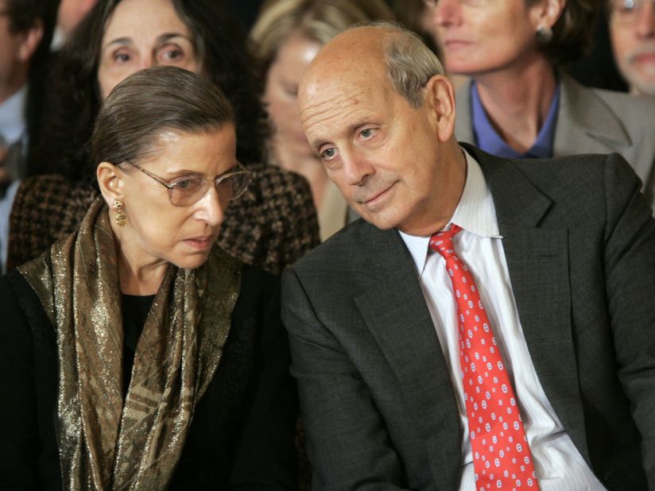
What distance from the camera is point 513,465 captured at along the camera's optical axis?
4.55m

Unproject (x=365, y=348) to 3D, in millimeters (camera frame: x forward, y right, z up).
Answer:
(4719, 88, -239)

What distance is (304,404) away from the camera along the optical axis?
4875 mm

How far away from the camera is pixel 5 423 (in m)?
4.60

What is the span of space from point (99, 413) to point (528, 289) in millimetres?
1026

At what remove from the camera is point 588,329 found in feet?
15.3

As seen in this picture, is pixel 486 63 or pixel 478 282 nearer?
pixel 478 282

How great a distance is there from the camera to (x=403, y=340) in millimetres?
4703

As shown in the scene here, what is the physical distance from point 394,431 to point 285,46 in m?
4.19

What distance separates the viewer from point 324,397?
4.76 meters

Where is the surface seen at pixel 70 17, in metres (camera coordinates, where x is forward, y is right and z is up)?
(7.57, -0.96, 0.85)

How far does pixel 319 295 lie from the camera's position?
481 cm

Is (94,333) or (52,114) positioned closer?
(94,333)

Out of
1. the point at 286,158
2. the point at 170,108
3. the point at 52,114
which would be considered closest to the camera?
the point at 170,108

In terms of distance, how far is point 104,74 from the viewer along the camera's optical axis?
642cm

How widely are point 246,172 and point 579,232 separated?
789 mm

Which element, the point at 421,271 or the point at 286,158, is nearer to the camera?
the point at 421,271

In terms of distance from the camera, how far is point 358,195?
473cm

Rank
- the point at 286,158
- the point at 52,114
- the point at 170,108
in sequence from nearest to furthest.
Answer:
the point at 170,108 < the point at 52,114 < the point at 286,158

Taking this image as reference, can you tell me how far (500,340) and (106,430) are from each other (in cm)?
94

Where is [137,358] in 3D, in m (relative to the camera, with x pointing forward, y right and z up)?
(4.75, -0.44, -0.26)

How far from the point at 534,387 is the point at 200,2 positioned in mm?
2349

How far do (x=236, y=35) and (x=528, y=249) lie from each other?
220 centimetres
